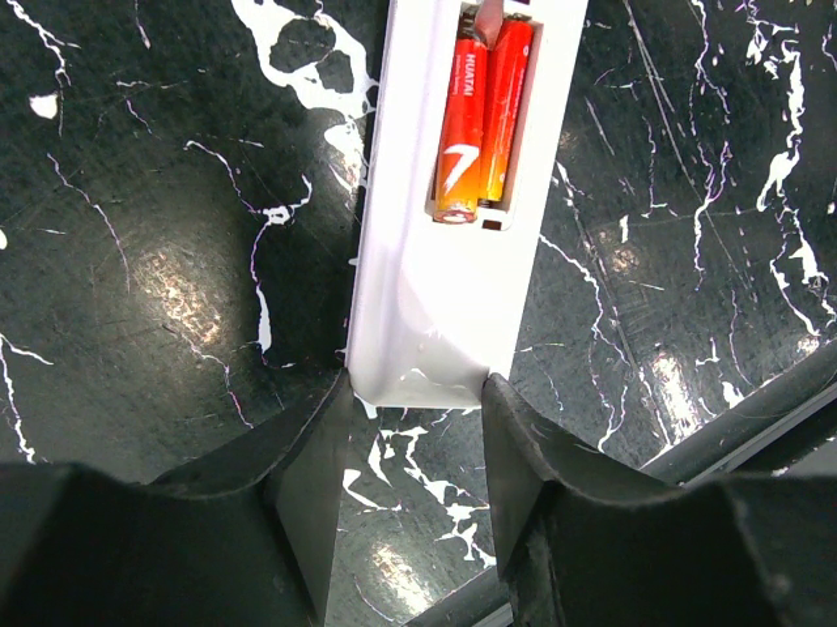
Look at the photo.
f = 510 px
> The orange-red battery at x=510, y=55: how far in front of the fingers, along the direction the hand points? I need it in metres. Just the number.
0.046
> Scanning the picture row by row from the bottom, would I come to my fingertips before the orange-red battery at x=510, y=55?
yes
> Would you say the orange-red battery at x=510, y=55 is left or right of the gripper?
right
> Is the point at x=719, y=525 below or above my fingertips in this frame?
below
